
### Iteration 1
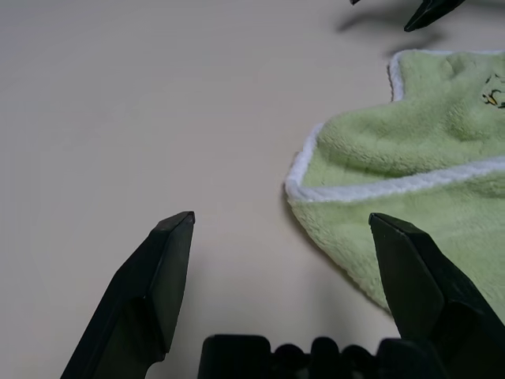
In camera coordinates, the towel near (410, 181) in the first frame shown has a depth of 209mm.
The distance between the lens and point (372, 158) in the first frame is 218mm.

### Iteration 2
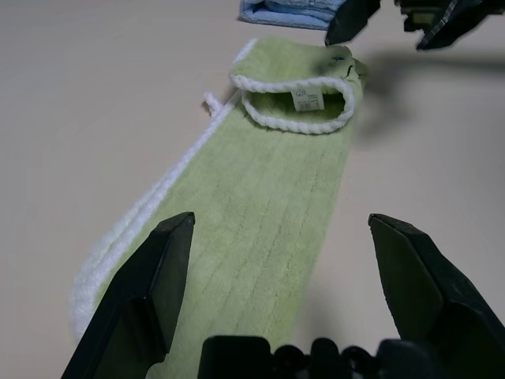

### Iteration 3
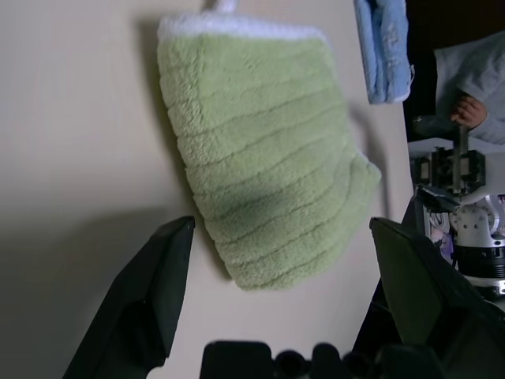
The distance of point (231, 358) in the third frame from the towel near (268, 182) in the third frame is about 106mm.
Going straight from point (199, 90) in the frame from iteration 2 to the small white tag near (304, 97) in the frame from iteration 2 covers 132mm.

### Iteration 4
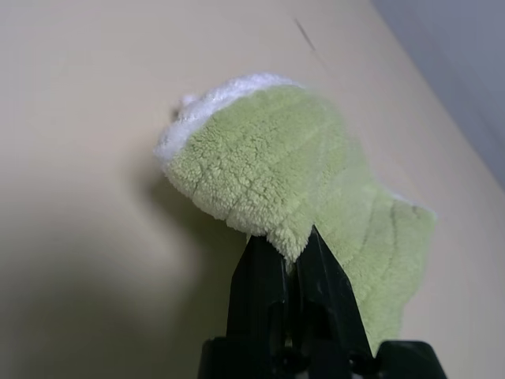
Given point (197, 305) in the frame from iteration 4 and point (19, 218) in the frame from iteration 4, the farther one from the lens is point (197, 305) in the frame from iteration 4.
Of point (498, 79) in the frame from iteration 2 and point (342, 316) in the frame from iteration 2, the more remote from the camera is point (498, 79) in the frame from iteration 2.
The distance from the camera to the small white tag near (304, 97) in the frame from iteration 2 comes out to 279mm.
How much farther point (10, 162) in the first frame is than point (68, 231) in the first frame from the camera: 52mm.
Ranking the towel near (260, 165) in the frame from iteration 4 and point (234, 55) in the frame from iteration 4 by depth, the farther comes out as point (234, 55) in the frame from iteration 4.
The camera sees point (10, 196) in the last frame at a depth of 116mm.
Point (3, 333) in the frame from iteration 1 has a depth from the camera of 176mm.
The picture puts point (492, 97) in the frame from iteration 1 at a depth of 260mm.
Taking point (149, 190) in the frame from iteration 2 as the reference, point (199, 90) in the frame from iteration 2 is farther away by 105mm.
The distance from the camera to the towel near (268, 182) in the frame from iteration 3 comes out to 159mm.
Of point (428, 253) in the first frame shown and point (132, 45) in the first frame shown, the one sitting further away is point (132, 45) in the first frame shown.
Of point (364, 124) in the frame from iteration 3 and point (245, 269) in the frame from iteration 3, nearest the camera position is point (245, 269) in the frame from iteration 3.
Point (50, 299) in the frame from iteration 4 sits 110mm from the camera.
